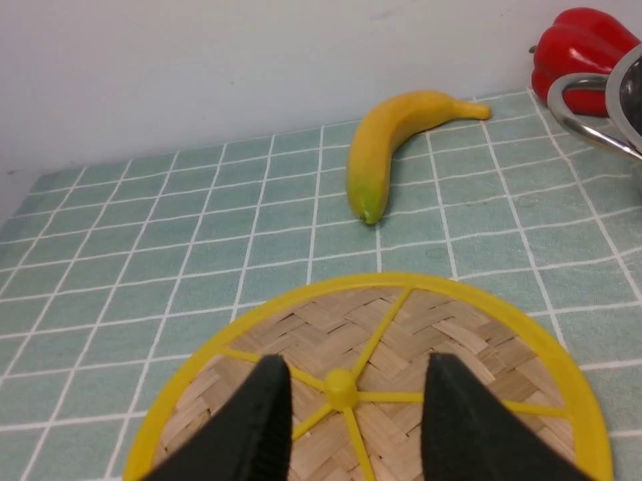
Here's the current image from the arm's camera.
Estimate how far from the lens pixel (127, 247) is. Tell me briefly.
Pixel (127, 247) is at a depth of 49.9 cm.
Determine whether pixel (438, 311) is located at a distance greater than 70 cm from the camera. Answer yes or no.
no
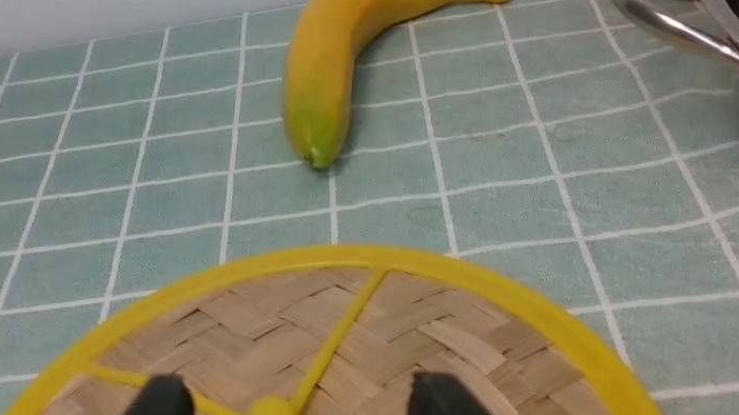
Estimate how far from the lens pixel (435, 204) is. Tell me briefly.
Pixel (435, 204) is at a depth of 40.8 cm.
Determine whether pixel (264, 125) is located at a distance greater than 90 cm from the camera. Answer yes or no.
no
